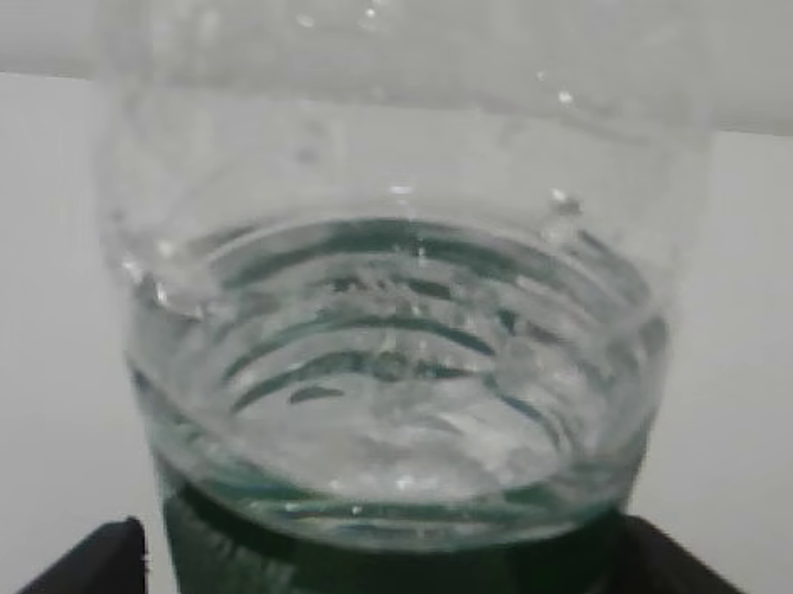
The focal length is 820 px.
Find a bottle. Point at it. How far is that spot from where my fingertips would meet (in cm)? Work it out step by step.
Where the fingertips would meet: at (365, 546), depth: about 12.1 cm
Bottle: at (396, 219), depth: about 29.6 cm
Forward = object depth - fingertip depth = 29.6 - 12.1 = 17.5 cm
Right of the fingertips: about 0.9 cm
Down from the fingertips: about -8.1 cm
Straight-line distance = sqrt(forward^2 + right^2 + down^2) = sqrt(17.5^2 + 0.9^2 + (-8.1)^2) = 19.3 cm
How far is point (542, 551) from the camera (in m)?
0.081
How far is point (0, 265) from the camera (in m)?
0.271
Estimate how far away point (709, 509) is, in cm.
18.7
